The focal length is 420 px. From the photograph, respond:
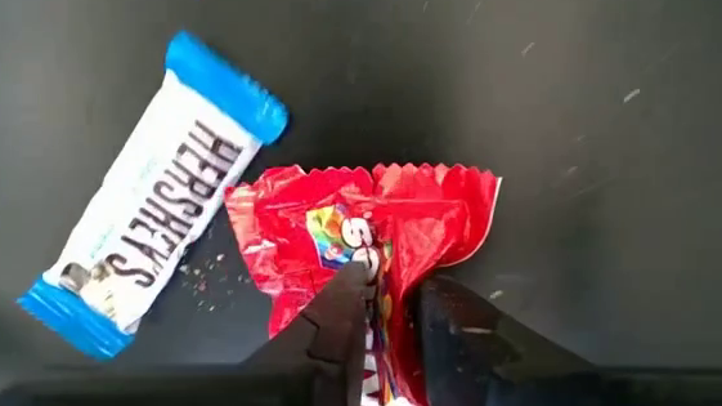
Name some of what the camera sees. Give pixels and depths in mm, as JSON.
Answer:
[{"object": "red candy packet", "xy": [371, 244], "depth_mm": 101}, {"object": "blue-and-white bar", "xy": [151, 192], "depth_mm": 114}]

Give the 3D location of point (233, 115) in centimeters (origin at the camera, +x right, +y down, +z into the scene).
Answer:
(-3.3, -2.3, 10.8)

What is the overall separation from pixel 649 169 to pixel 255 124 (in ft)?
0.339

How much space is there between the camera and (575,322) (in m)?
0.121

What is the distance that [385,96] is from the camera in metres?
0.111

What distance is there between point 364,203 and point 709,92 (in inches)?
3.53

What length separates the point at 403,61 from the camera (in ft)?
0.358

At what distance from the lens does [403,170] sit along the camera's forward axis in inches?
4.02

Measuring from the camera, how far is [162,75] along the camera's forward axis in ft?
0.375

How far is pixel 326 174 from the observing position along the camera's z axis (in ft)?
0.343

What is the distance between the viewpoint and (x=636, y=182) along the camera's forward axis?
11.1 cm

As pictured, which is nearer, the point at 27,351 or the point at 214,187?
the point at 214,187

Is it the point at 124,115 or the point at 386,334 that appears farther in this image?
the point at 124,115

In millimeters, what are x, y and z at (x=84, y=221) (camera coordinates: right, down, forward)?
(-79, 5, 116)

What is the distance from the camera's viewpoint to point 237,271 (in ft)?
0.410

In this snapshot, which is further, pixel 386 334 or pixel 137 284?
pixel 137 284

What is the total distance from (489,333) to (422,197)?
0.040 m

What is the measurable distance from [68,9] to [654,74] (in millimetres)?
155
